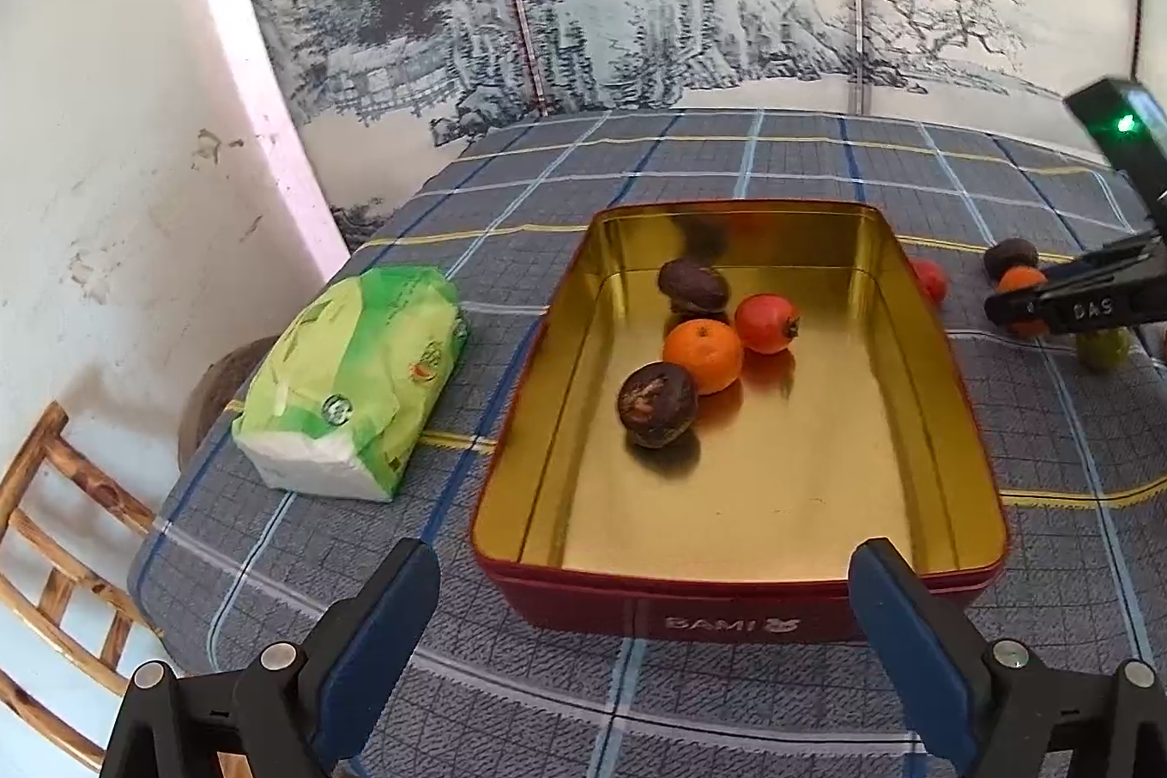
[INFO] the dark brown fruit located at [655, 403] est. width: 3.5 centimeters
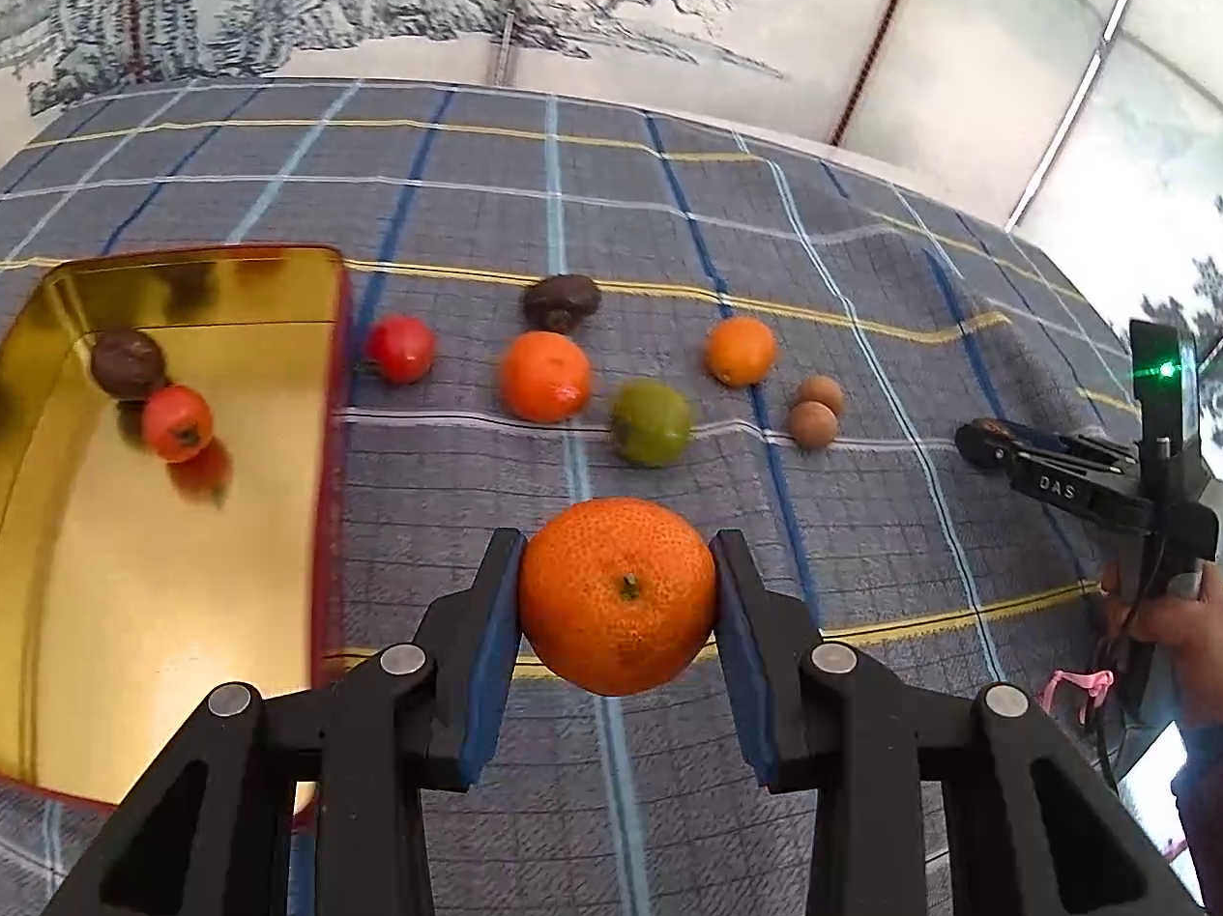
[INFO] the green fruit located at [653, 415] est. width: 3.3 centimeters
